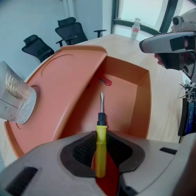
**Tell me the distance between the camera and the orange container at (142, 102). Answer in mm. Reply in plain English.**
The camera's distance to the orange container at (142, 102) comes out to 100mm.

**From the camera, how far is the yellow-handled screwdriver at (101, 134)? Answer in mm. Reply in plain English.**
The yellow-handled screwdriver at (101, 134) has a depth from the camera of 95mm.

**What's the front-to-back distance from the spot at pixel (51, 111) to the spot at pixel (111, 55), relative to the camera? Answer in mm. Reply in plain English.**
Relative to the spot at pixel (51, 111), the spot at pixel (111, 55) is further back by 178mm.

